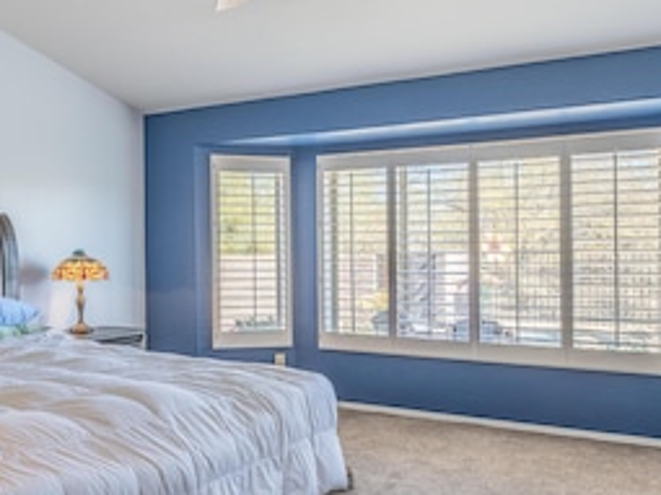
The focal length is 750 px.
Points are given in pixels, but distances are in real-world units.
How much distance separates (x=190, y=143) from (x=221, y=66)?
98 centimetres

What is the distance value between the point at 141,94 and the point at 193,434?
393 centimetres

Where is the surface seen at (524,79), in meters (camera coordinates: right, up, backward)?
(1.18, 1.05, -5.01)

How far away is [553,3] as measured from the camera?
427cm

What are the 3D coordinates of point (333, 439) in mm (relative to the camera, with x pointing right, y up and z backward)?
(-5, -908, -3521)

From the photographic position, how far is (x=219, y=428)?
2734 millimetres

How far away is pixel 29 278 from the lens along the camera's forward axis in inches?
203

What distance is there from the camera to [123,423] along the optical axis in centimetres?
242

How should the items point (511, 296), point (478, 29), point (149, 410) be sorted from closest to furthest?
point (149, 410) → point (478, 29) → point (511, 296)

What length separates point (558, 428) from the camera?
5.39 m

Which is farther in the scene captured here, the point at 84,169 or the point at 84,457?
the point at 84,169

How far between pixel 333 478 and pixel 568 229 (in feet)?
8.83

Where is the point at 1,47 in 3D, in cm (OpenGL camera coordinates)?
(-225, 135, -494)

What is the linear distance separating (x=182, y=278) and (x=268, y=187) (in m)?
1.02

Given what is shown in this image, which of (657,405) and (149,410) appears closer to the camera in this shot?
(149,410)

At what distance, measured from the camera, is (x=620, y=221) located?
5185 mm

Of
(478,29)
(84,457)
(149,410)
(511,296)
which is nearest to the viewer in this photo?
(84,457)

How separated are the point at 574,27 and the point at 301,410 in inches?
108

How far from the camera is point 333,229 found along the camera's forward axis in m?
6.09

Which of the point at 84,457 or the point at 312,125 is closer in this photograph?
the point at 84,457

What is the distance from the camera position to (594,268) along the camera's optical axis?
524 cm

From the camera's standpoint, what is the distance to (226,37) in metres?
4.82

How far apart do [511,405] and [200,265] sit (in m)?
2.59
